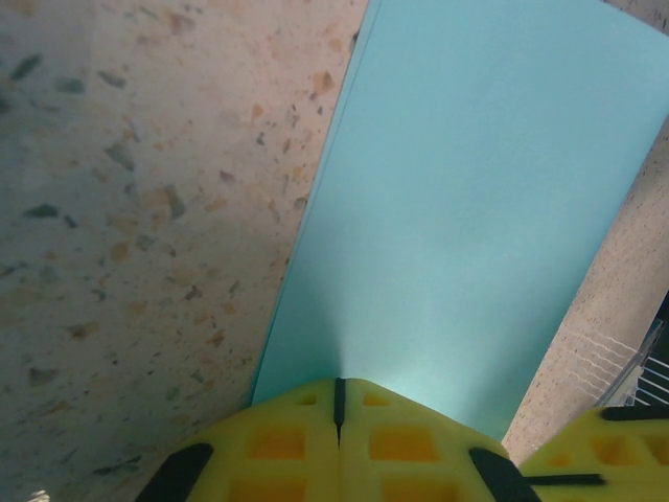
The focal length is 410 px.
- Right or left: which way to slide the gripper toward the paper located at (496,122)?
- Right, I think.
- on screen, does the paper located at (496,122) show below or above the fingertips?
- In the image, the paper located at (496,122) is above the fingertips.
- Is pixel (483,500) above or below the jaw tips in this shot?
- In the shot, pixel (483,500) is below the jaw tips.
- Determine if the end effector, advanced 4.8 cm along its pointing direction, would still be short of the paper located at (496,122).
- nope
